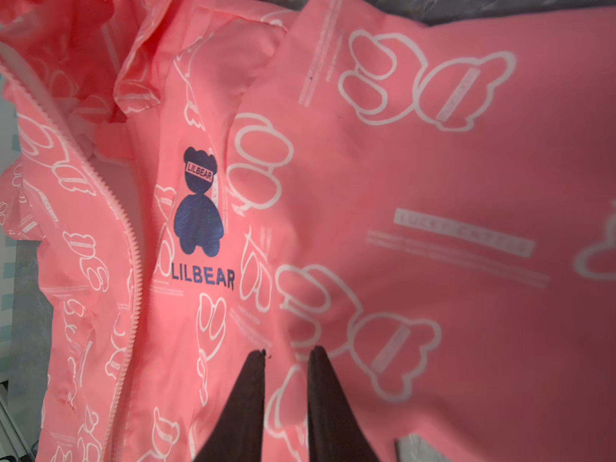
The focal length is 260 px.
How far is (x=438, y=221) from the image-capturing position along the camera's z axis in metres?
0.100

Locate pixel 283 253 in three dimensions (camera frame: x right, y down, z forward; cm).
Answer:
(-1.1, 0.9, 10.9)

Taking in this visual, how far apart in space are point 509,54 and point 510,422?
0.116 metres

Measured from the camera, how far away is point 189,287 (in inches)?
6.98

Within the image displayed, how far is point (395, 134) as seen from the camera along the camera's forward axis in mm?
109

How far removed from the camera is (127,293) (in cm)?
19.6

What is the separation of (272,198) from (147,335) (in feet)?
0.568

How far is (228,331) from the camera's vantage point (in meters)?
0.147

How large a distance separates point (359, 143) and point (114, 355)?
0.255 m

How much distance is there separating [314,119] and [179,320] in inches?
6.47

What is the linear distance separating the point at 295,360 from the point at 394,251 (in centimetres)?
5.7

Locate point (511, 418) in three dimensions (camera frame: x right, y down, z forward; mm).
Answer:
(64, 55, 90)

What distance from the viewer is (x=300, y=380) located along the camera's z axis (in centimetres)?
10.7

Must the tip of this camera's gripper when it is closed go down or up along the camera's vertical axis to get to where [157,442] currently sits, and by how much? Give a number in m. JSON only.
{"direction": "down", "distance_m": 0.105}

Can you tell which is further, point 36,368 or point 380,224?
point 36,368

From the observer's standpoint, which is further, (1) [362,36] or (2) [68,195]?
(2) [68,195]

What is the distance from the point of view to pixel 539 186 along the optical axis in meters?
0.093

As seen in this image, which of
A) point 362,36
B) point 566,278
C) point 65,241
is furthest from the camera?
point 65,241

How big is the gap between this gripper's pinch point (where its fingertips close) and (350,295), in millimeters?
36

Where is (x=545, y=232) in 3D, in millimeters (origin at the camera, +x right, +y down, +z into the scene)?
(76, 0, 92)

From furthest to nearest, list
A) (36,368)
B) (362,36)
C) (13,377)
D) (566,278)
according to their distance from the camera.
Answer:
(13,377)
(36,368)
(362,36)
(566,278)

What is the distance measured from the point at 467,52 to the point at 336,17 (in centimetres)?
5.6

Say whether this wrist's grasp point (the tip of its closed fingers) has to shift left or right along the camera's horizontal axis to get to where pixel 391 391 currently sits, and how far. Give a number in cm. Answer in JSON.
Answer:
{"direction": "right", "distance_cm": 3.9}

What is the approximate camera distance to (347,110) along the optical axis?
0.111m

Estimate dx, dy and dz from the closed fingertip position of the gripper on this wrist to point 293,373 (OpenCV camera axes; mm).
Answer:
(3, 6, 12)

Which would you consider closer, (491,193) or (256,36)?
(491,193)

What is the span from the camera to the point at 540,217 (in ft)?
0.303
